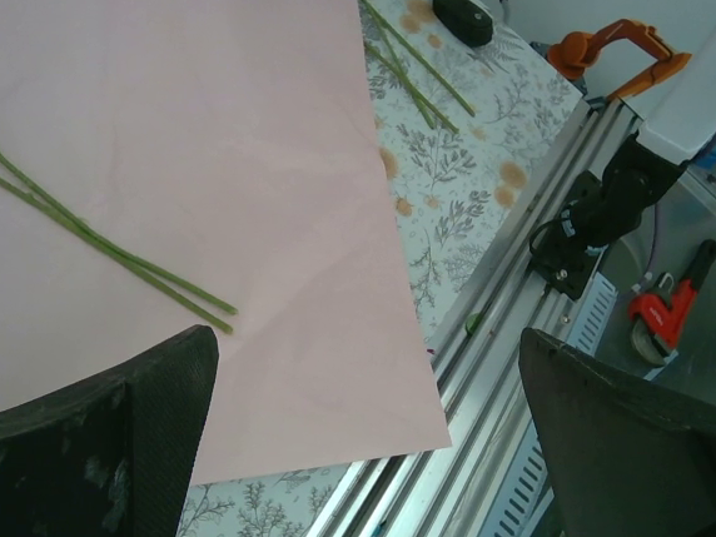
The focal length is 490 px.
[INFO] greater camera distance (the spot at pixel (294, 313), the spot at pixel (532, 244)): The spot at pixel (532, 244)
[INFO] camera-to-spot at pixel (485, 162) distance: 591 mm
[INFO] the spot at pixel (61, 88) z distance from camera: 417 mm
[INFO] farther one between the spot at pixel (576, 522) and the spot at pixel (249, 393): The spot at pixel (249, 393)
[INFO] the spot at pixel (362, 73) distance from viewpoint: 569 mm
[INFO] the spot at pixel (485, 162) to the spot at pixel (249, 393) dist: 390 mm
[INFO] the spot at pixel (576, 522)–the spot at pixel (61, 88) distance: 480 mm
